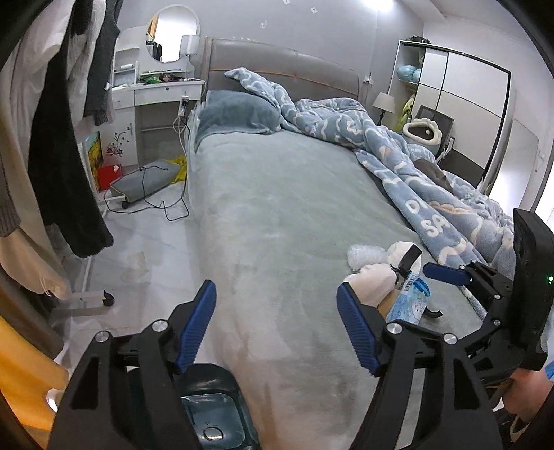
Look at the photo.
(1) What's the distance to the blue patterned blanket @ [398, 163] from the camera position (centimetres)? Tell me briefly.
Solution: Somewhere near 57.9 cm.
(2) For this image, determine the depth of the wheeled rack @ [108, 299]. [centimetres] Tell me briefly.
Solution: Looks like 54.8 cm.
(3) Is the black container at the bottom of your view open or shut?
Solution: Open
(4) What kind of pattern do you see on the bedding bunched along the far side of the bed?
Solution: It has a white or pale leaf-like pattern on a blue-grey background.
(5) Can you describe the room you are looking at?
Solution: I see a bedroom with a large bed covered in plain grey bedding, with a pillow at the head and a few small items near the right edge. Clothes hang on the left, and a white dressing table with a mirror stands in the back corner. Black gripper parts show along the bottom and right of my view.
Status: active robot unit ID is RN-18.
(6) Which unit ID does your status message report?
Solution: The status message reports unit ID RN-18.
